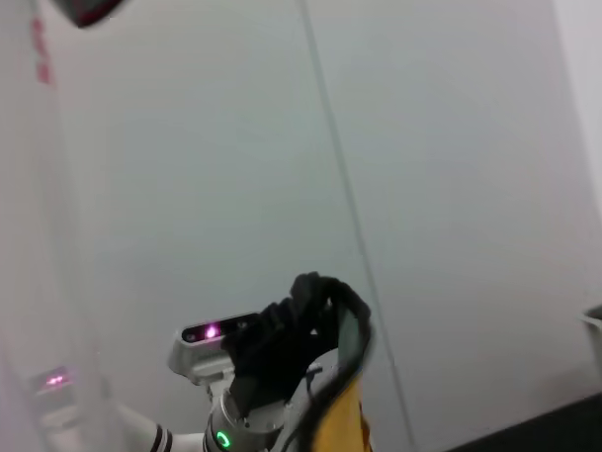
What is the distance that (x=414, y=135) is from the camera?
2.817 ft

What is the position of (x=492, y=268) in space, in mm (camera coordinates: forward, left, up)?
(884, -283, -63)

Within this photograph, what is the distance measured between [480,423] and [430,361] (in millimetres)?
122

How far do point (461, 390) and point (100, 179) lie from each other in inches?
22.88

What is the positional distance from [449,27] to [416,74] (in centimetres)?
8.9

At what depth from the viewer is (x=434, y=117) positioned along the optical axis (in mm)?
866

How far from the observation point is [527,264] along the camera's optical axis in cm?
89.6

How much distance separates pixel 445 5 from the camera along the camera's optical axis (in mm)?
874

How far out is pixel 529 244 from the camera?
0.90 meters

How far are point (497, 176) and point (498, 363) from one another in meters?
0.28

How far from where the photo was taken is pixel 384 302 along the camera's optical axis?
0.85 metres

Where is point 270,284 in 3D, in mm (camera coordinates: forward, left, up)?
(814, 42, -79)

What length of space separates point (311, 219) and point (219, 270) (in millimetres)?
144

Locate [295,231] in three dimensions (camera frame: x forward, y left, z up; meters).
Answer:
(0.822, 0.008, -0.008)

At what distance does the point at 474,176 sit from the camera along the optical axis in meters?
0.88

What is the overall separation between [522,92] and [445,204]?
8.22 inches

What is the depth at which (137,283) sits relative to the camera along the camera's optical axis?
77.6 cm

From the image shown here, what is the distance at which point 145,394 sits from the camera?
2.518 ft
